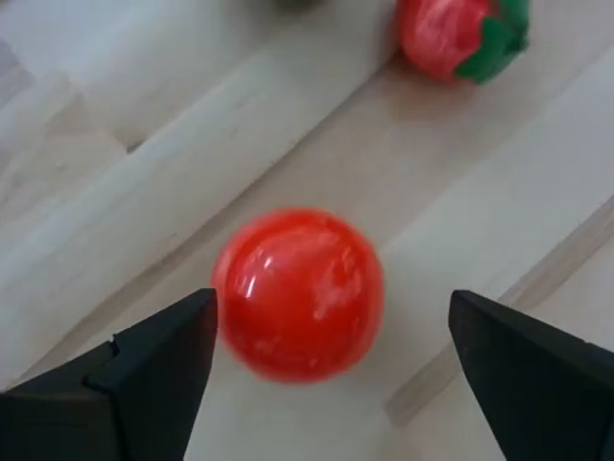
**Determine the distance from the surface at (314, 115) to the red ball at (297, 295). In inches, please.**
~3.1 in

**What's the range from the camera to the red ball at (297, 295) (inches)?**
About 4.3 in from the camera.

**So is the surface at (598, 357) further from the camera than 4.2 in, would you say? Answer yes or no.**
No.

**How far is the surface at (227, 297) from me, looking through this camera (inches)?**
Maybe 4.5 in.

